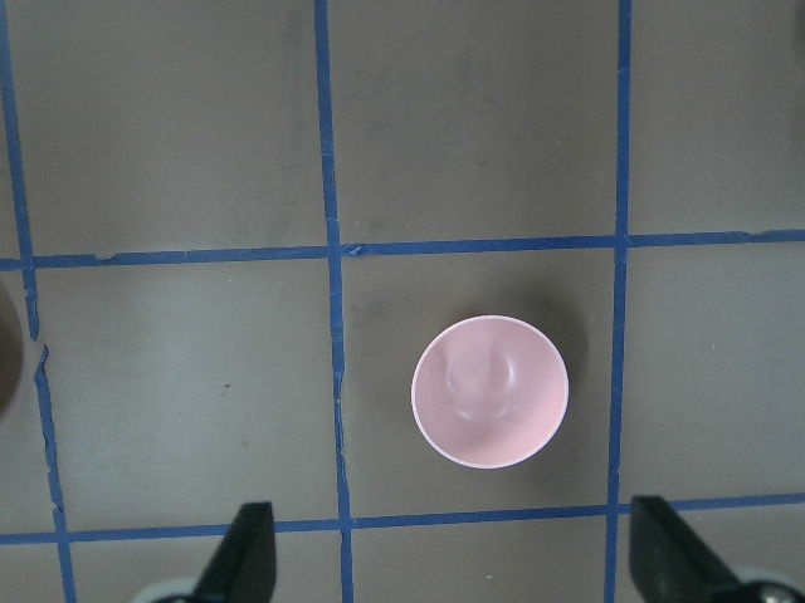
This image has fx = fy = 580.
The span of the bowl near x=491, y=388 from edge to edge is 12 cm.
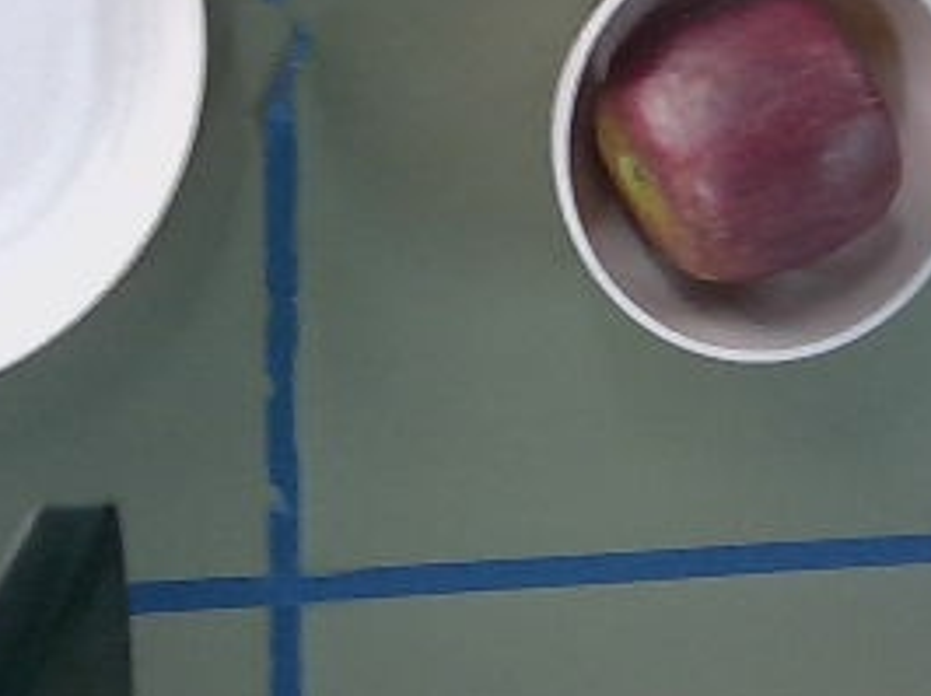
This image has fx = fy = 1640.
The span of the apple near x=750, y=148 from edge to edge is 7 cm.
